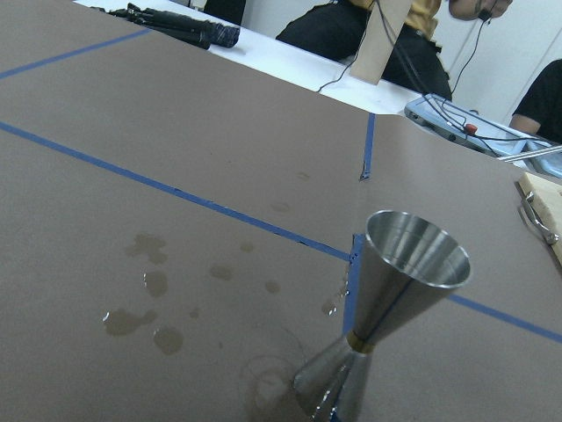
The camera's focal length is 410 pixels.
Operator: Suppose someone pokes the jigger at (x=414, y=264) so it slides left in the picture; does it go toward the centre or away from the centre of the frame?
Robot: toward the centre
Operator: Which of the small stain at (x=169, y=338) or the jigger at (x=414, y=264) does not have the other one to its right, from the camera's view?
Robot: the jigger
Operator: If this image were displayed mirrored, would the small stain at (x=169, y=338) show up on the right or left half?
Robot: right
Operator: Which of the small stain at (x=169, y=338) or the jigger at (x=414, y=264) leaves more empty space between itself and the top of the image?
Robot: the small stain
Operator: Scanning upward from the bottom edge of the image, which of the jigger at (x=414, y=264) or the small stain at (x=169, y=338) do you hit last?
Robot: the jigger
